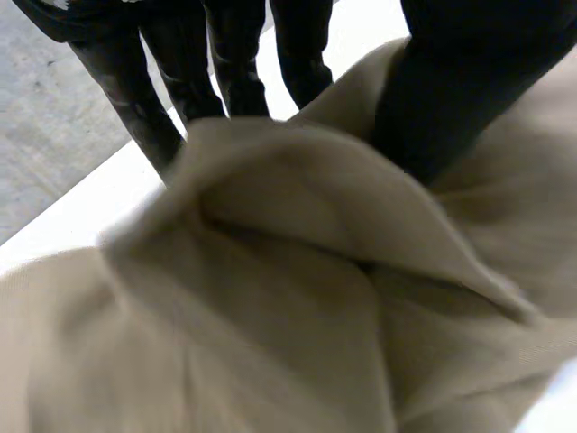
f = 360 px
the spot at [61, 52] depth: 0.56 m
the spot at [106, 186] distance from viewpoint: 0.56 m
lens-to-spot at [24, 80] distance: 0.54 m
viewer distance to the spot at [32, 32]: 0.53 m
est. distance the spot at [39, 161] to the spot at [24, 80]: 0.12 m
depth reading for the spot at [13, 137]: 0.54 m
